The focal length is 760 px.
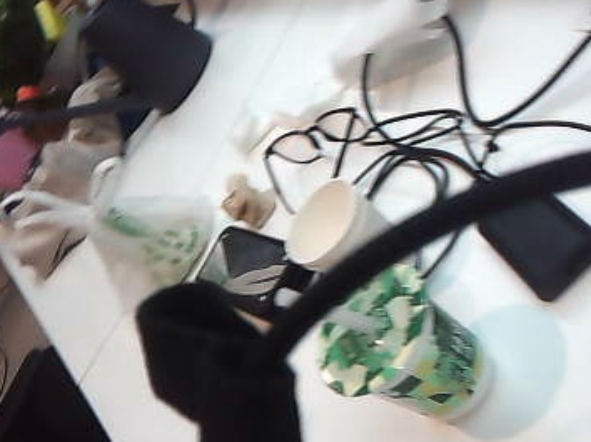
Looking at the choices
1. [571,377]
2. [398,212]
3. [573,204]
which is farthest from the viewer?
[398,212]

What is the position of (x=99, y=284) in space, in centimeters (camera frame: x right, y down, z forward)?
(-29.2, 9.5, 113.5)

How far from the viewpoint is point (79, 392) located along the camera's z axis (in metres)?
1.660

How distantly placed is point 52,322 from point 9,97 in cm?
55.4

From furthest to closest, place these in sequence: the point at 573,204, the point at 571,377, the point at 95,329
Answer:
the point at 95,329 → the point at 573,204 → the point at 571,377

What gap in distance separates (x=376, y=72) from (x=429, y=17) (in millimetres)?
87

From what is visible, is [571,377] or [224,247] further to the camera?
[224,247]

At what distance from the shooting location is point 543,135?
1.879ft

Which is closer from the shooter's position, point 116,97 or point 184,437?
point 184,437

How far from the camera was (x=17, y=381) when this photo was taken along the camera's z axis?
1661mm

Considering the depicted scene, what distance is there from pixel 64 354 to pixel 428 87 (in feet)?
2.232

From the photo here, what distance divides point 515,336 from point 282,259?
0.285 m

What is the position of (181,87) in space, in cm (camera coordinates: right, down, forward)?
(-18.0, -20.9, 122.4)

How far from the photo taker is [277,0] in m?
1.119

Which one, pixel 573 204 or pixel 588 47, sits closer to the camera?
pixel 573 204

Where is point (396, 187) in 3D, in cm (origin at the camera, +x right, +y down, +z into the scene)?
(9.1, -3.0, 68.6)

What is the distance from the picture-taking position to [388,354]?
0.444m

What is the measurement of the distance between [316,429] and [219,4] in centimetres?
90.0

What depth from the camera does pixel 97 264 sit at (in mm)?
1174

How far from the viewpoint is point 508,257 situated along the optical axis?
51.7 cm

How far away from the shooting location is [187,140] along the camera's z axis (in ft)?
3.731

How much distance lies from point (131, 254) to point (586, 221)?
56.1cm

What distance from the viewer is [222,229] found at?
909 mm
